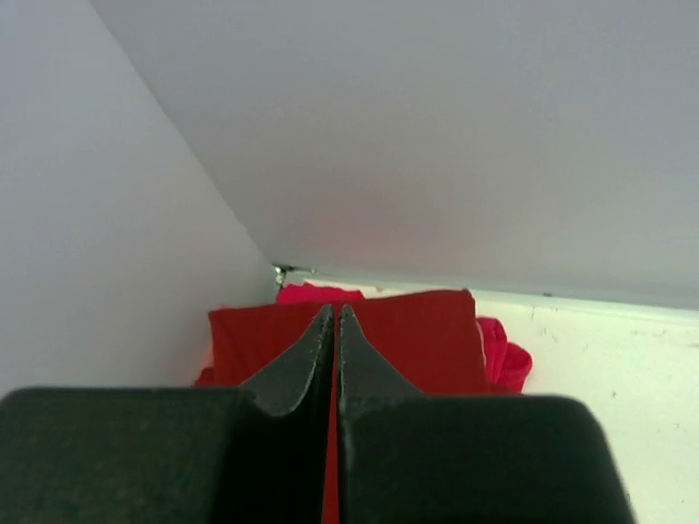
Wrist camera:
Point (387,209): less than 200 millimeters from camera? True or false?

false

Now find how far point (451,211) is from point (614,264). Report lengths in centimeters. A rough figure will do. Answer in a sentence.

Measured point to point, point (614,264) and point (451,211) are 15 centimeters apart.

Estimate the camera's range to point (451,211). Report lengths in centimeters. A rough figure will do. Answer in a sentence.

The estimated depth of point (451,211) from the camera is 36 centimeters.

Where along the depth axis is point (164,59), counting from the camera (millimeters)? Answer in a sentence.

The distance from the camera to point (164,59) is 297 millimeters.

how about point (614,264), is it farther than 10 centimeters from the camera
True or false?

true

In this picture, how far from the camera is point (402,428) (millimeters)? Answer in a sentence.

Along the camera's viewing axis, point (402,428) is 33 millimeters out.

